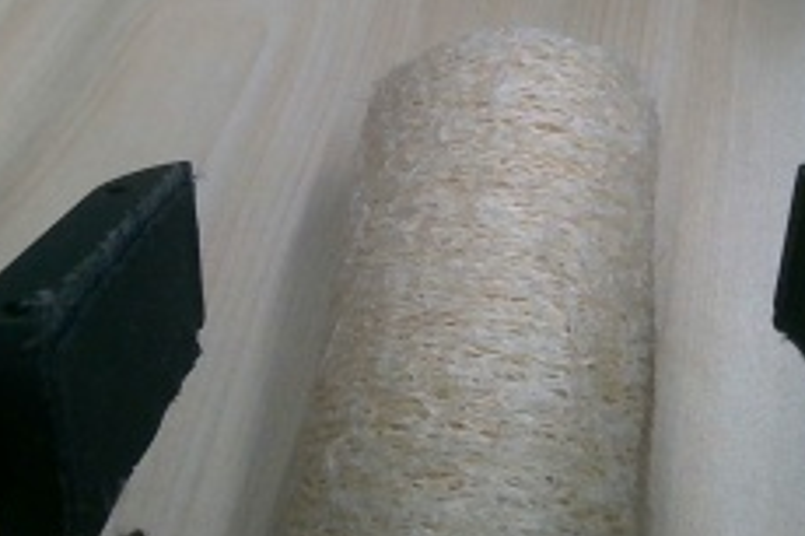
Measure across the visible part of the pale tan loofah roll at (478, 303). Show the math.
Actual size ≈ 4.2 cm
Opposite edges: (341, 301), (649, 306)
Size in the image = sqrt((649 - 341)^2 + (306 - 301)^2) = 308 px
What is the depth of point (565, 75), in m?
0.109
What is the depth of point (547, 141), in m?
0.104
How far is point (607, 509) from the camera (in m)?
0.087
